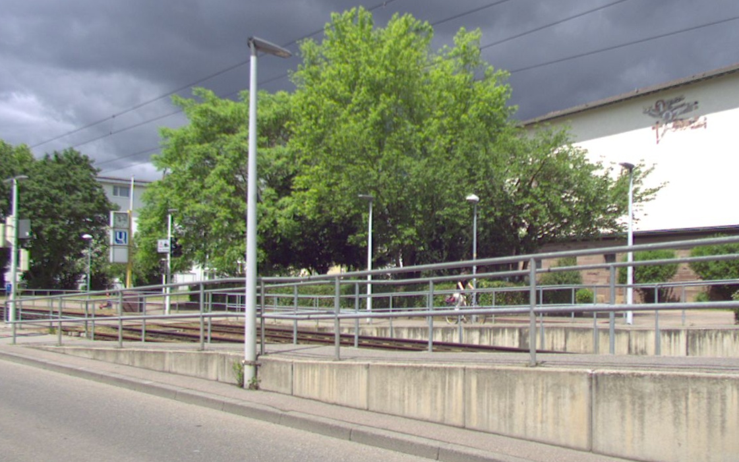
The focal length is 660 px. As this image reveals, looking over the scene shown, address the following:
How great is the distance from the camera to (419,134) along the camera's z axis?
1057 inches

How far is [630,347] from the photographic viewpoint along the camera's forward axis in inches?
532

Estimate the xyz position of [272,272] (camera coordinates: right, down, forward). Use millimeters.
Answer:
(-4904, 2068, 33994)

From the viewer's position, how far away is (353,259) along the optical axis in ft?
109

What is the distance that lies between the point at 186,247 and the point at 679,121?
31987mm

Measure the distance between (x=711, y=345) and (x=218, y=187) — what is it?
70.9 feet

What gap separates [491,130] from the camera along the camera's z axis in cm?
2697

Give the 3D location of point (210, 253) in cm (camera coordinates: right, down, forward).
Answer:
(-690, 98, 2925)

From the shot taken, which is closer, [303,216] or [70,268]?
[303,216]

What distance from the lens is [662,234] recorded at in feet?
117

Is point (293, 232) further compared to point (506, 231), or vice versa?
point (293, 232)

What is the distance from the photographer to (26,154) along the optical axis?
5950 cm

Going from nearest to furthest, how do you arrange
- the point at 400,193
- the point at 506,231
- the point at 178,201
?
1. the point at 400,193
2. the point at 506,231
3. the point at 178,201

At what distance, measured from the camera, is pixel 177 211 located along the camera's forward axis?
1187 inches

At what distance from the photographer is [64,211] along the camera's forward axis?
51.2 metres

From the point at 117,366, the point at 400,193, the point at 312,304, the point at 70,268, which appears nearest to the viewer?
the point at 117,366

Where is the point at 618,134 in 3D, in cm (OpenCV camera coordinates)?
(1784, -672, 4650)

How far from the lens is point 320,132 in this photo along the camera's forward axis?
1050 inches

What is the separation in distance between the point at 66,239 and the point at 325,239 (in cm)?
2668

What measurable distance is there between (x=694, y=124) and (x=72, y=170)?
47.7m

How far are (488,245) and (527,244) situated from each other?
201 cm

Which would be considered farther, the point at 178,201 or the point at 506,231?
the point at 178,201

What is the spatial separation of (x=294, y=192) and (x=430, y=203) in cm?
1041
